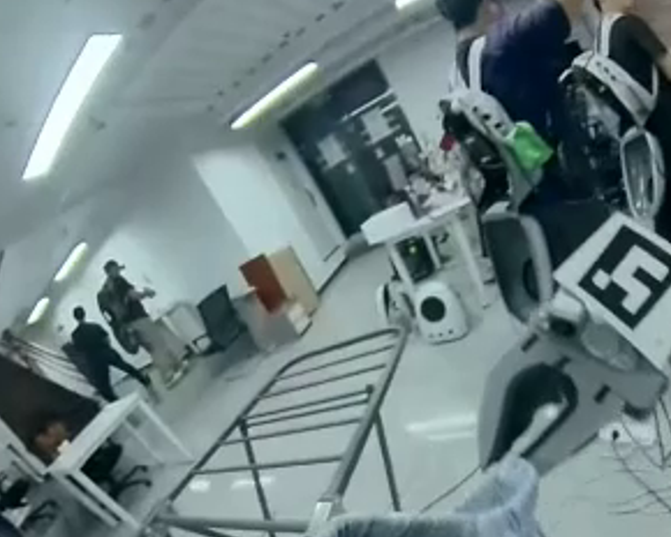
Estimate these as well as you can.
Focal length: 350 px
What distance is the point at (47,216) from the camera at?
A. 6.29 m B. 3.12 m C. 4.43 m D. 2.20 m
B
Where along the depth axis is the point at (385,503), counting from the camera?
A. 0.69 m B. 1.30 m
B
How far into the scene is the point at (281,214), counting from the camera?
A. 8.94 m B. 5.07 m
B
